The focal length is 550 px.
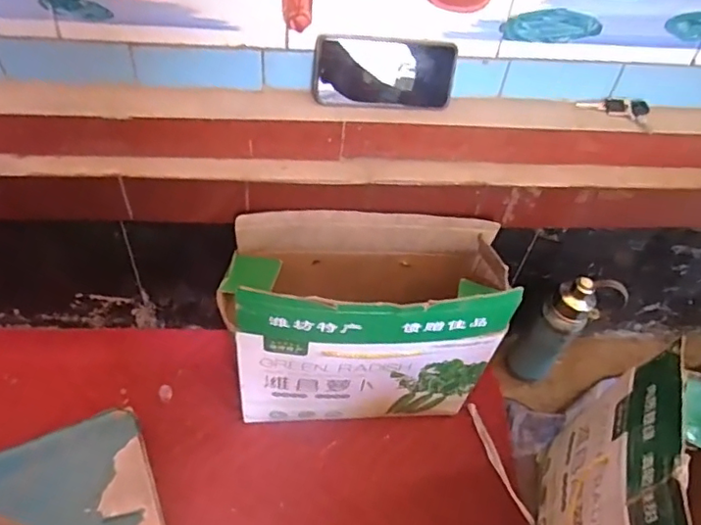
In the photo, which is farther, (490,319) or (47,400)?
(47,400)

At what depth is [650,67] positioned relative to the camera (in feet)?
2.202

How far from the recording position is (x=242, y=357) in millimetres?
717

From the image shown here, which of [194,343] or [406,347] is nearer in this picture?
[406,347]

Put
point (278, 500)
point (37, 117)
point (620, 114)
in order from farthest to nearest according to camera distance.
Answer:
point (278, 500), point (620, 114), point (37, 117)

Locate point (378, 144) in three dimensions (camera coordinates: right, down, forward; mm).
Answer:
(34, -145, 678)

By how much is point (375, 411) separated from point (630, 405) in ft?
1.167

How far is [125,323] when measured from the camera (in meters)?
0.916

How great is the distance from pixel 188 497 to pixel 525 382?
1.925 feet

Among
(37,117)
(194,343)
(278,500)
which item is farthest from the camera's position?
(194,343)

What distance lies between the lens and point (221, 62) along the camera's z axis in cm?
63.1

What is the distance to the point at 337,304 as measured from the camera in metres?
0.619

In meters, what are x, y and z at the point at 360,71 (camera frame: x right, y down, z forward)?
(0.011, -0.219, 0.636)

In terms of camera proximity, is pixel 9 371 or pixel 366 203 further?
pixel 9 371

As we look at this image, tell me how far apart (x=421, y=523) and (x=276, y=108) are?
602 mm

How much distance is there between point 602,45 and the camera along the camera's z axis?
2.123 feet

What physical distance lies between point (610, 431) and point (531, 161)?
34.0 cm

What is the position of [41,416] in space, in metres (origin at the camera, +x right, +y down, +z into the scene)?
(-0.488, 0.244, 0.861)

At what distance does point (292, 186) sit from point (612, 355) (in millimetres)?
705

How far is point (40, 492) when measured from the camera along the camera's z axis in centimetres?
68.5

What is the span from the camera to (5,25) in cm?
58.4

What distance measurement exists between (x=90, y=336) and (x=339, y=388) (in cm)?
44.0

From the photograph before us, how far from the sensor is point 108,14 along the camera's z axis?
0.575 metres
